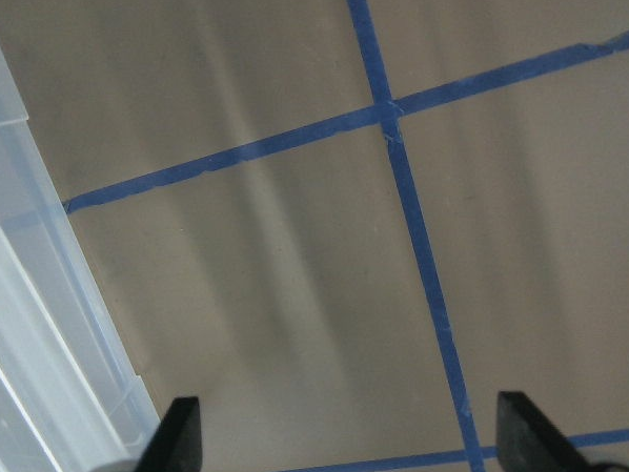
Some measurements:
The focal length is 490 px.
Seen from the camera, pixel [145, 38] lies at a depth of 0.28 m.
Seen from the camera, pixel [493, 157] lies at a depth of 0.27 m.
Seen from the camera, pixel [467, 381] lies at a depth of 0.32 m.
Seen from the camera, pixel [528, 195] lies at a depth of 0.27 m.
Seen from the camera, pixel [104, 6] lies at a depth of 0.27 m.
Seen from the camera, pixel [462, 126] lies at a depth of 0.26 m.
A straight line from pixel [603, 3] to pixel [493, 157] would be 0.09 m long.
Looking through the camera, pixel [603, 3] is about 0.23 m away.
